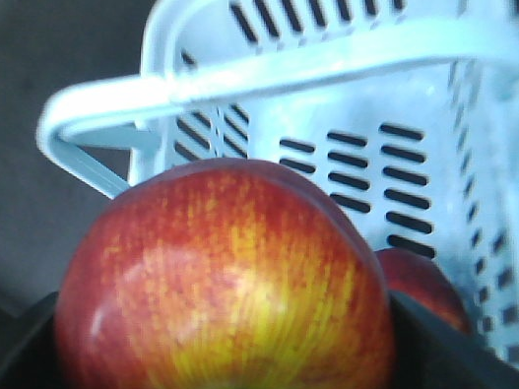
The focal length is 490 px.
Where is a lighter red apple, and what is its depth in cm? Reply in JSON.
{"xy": [223, 282], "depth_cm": 8.5}
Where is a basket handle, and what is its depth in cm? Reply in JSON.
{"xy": [90, 114], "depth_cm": 18.1}
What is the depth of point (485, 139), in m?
0.235
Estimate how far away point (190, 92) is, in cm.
16.7
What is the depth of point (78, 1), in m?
0.606
